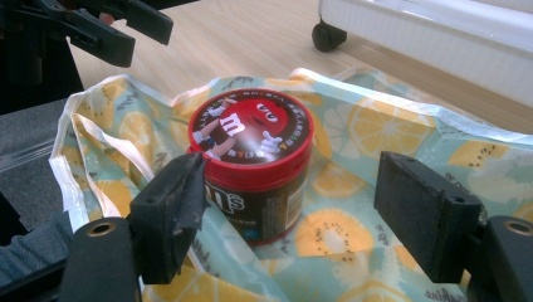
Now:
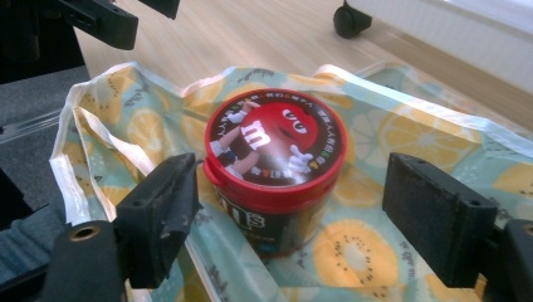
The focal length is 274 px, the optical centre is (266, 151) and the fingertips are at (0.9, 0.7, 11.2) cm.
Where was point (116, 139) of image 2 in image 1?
[109, 136]
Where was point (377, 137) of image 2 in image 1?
[348, 130]
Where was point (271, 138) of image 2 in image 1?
[246, 126]
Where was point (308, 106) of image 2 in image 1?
[280, 100]
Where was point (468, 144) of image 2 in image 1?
[425, 128]
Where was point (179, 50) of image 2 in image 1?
[170, 69]
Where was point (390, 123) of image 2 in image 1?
[356, 115]
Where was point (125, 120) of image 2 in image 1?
[117, 122]
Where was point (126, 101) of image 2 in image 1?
[118, 105]
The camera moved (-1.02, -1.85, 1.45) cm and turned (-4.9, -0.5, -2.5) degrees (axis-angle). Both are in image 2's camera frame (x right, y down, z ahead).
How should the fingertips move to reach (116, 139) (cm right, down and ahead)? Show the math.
Same point in image 1: (109, 136)
Lens distortion: small
With the camera's turn undone = (109, 136) rotated by (4.9, 0.5, 2.5) degrees = (112, 106)
Parallax in y = 106 - 139 = -33 px
Pixels from centre = 106 - 151 = -45 px
Depth = (focal length * move down - pixels from centre * move ahead) / parallax = (274 * (-1.85) - (-45) * 1.45) / (-33) = (-506.9 - (-65.25)) / (-33) = -441.65 / (-33) = 13.4 cm
Right of the camera = (x - centre x) * depth / focal length = (116 - 266) * 13.4 / 274 = -7.3 cm
Down from the camera = (y - centre y) * depth / focal length = (139 - 151) * 13.4 / 274 = -0.6 cm
Offset = (right, down, depth) - fingertips = (-7.3, -0.6, 13.4) - (0.9, 0.7, 11.2) = (-8.2, -1.3, 2.2) cm
Would the fingertips close on that exact spot? no
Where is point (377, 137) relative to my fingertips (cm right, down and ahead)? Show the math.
Same point in image 1: (348, 130)
Lens distortion: small
With the camera's turn undone = (348, 130) rotated by (4.9, 0.5, 2.5) degrees = (353, 110)
Parallax in y = 110 - 137 = -27 px
Pixels from centre = 110 - 151 = -41 px
Depth = (focal length * move down - pixels from centre * move ahead) / parallax = (274 * (-1.85) - (-41) * 1.45) / (-27) = (-506.9 - (-59.45)) / (-27) = -447.45 / (-27) = 16.6 cm
Right of the camera = (x - centre x) * depth / focal length = (377 - 266) * 16.6 / 274 = 6.7 cm
Down from the camera = (y - centre y) * depth / focal length = (137 - 151) * 16.6 / 274 = -0.8 cm
Offset = (right, down, depth) - fingertips = (6.7, -0.8, 16.6) - (0.9, 0.7, 11.2) = (5.8, -1.5, 5.4) cm
Would the fingertips close on that exact spot? no
